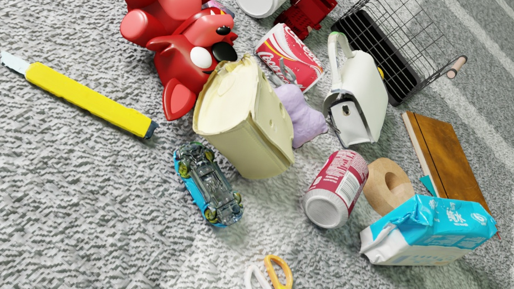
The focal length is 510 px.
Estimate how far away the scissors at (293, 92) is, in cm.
73.3
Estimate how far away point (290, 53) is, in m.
0.76
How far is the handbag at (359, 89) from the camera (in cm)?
82.1
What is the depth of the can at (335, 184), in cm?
69.5
